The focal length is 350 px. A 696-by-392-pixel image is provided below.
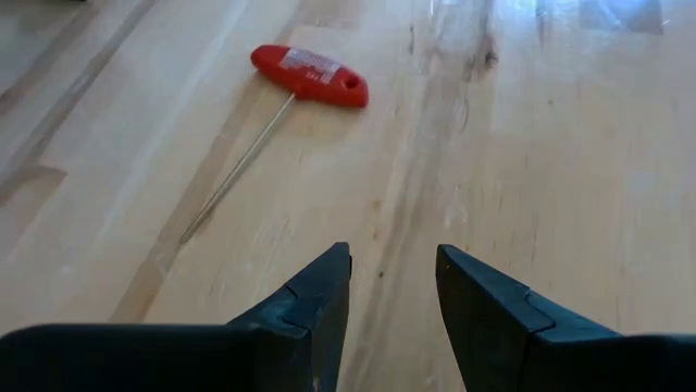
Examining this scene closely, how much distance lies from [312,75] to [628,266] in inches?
6.82

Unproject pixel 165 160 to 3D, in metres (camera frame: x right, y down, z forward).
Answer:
(-0.103, -0.022, 0.195)

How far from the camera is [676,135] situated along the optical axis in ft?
0.56

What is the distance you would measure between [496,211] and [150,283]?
0.538 ft

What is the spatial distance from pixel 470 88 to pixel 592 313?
0.13m

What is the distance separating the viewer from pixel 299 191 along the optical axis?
0.582 feet

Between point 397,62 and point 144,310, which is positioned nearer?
point 144,310

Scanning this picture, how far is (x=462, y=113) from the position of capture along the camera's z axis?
0.19 m

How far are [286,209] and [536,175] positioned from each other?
12.3 centimetres

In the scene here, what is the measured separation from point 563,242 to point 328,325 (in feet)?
0.41

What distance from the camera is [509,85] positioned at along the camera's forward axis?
19.6 cm

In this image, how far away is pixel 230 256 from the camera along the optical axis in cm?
16.5

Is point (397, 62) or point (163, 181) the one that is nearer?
point (163, 181)

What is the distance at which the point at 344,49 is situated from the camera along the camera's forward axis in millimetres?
222

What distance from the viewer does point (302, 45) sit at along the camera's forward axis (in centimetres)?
22.7

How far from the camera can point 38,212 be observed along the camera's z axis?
7.34 inches

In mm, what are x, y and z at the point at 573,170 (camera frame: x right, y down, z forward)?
(107, -14, 169)

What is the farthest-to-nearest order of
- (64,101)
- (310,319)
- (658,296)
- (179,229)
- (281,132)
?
(64,101) → (281,132) → (179,229) → (658,296) → (310,319)

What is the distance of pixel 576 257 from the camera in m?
0.15

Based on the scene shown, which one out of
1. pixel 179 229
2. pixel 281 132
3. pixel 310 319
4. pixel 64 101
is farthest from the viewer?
pixel 64 101

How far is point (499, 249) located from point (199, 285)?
5.34 inches

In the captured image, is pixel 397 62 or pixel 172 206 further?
pixel 397 62

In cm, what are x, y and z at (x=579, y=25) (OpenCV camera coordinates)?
(13.9, -10.6, 21.2)
